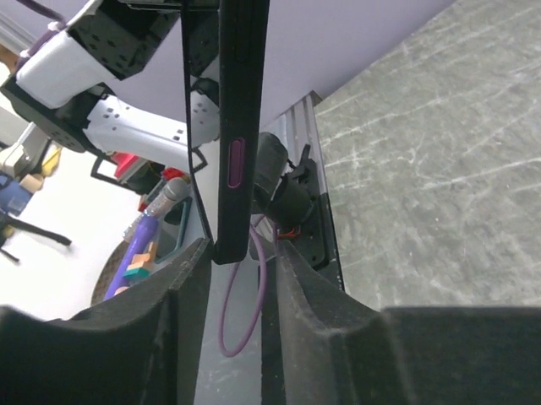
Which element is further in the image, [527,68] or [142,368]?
[527,68]

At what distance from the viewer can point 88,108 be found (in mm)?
460

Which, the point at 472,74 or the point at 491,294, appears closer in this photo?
the point at 491,294

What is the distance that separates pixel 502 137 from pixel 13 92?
1.757 feet

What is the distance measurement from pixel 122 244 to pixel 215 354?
1056 millimetres

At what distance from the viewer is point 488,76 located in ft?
1.424

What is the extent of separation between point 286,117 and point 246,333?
43.9 cm

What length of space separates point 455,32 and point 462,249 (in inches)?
13.47

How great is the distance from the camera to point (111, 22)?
0.264 m

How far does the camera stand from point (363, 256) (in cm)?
41.6

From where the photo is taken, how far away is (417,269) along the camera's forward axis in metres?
0.362

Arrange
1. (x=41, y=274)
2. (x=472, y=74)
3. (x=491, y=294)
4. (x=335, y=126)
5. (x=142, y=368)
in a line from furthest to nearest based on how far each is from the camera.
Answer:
1. (x=41, y=274)
2. (x=335, y=126)
3. (x=472, y=74)
4. (x=491, y=294)
5. (x=142, y=368)

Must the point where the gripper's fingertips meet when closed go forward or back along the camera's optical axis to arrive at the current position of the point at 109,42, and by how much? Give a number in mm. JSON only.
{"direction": "forward", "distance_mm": 136}

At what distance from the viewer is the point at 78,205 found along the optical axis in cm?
260.8

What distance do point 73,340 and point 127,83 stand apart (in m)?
0.741

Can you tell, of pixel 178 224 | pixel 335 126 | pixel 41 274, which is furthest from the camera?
pixel 41 274

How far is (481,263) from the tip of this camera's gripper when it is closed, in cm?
26.3

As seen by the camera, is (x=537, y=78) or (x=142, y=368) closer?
(x=142, y=368)

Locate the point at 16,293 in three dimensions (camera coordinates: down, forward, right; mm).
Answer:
(534, 2081, -1494)

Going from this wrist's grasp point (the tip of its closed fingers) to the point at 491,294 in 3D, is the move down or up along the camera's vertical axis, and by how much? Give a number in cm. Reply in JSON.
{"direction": "down", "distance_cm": 5.8}

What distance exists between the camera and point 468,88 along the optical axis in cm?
44.5

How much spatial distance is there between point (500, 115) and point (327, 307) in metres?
0.406

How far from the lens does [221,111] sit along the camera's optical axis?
0.104 m

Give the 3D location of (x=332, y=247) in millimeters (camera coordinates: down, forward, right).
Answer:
(56, 454, 76)

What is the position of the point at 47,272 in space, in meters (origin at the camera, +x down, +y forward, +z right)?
(0.440, 2.248, -1.407)

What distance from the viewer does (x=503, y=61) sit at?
0.431 meters

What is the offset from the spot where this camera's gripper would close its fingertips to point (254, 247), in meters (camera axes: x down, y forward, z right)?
(0.050, 0.403, -0.014)
